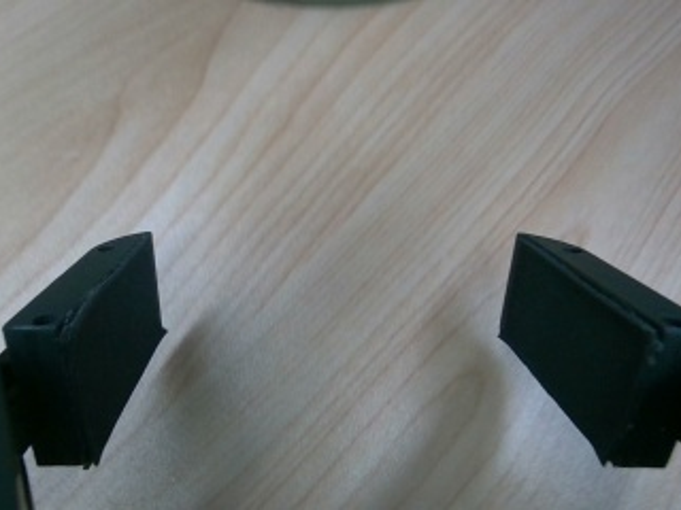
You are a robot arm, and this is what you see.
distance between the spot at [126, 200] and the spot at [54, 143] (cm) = 3
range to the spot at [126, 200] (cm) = 12
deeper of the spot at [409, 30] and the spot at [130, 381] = spot at [409, 30]
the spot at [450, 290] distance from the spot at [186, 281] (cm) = 7
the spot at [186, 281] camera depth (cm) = 11
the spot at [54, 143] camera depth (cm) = 13
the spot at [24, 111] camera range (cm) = 13
